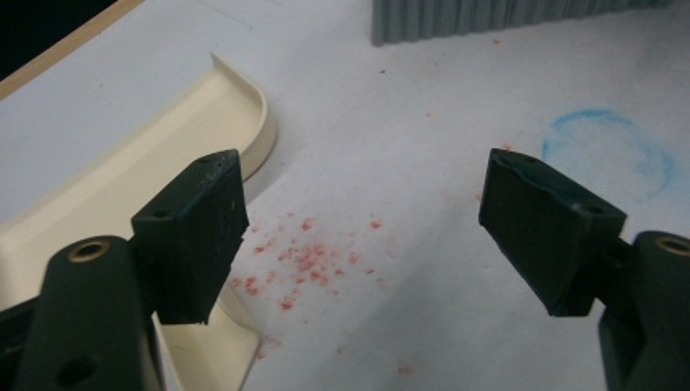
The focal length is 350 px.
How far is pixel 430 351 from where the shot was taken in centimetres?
12.6

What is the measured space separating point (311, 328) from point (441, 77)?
0.465 ft

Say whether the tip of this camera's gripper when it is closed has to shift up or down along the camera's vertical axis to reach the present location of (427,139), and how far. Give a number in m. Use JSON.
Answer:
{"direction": "up", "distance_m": 0.023}

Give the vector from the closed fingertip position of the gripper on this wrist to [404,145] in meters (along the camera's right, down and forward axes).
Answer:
(0.024, -0.020, 0.065)

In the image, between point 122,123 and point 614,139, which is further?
point 122,123

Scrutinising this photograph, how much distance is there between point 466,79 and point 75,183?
0.240 meters

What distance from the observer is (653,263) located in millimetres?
64

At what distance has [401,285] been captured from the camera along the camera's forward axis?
14.0 cm

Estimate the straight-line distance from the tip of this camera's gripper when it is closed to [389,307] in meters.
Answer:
0.057

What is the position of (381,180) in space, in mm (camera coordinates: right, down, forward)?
(17, -7, 166)

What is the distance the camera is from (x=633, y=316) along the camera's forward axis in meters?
0.061

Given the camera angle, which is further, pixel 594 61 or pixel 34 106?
pixel 34 106

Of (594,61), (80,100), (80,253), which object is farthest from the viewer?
(80,100)

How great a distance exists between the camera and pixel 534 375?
0.114m

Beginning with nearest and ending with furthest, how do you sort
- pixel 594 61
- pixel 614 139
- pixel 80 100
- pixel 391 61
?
1. pixel 614 139
2. pixel 594 61
3. pixel 391 61
4. pixel 80 100

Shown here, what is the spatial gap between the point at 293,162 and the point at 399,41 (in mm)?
100

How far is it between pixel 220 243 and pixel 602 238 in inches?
3.42

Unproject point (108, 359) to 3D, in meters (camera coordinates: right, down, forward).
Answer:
(-0.033, 0.023, 0.049)

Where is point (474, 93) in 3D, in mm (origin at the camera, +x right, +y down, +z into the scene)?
(65, -52, 178)

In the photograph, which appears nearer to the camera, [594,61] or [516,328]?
[516,328]

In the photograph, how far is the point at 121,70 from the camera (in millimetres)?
279

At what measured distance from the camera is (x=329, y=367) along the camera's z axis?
131 mm

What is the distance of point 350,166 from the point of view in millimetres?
175

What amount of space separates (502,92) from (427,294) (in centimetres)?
10.8

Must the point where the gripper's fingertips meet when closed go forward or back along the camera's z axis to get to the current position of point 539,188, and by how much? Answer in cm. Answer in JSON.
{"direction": "back", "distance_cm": 2.6}

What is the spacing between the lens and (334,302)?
0.469ft

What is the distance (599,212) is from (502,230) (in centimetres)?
2.9
